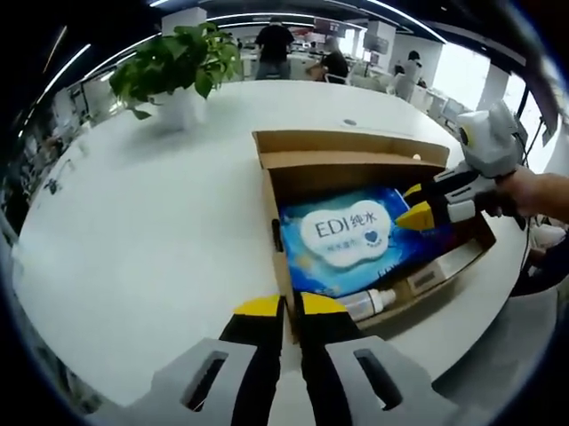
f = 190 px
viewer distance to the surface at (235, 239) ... 23.0 centimeters
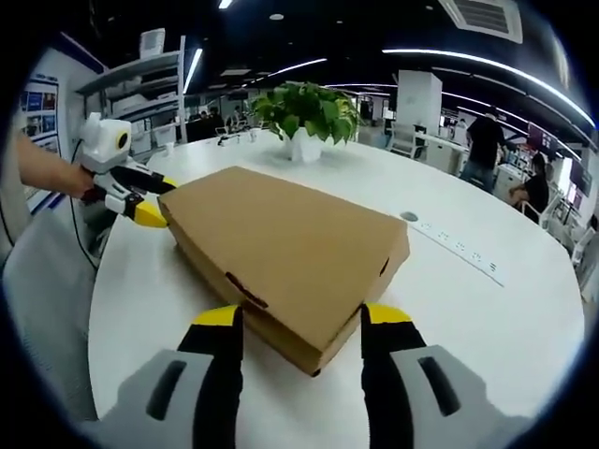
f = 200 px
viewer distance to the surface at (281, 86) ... 52.9 centimeters
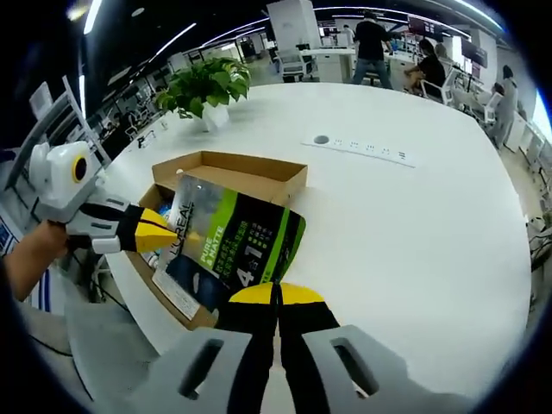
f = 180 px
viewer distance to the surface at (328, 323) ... 6.4 centimeters
